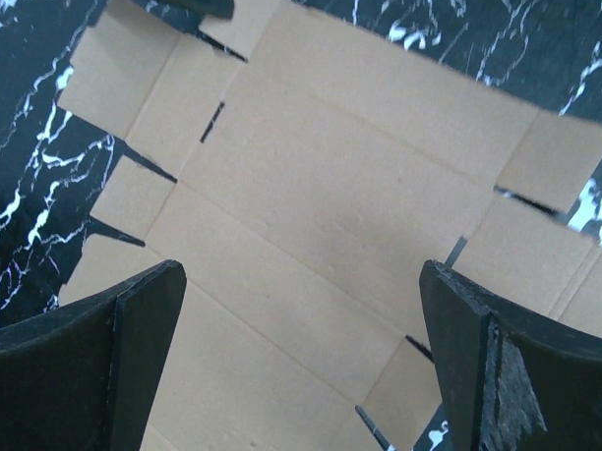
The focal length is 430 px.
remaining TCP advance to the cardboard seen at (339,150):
11.2 centimeters
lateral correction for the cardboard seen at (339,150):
right
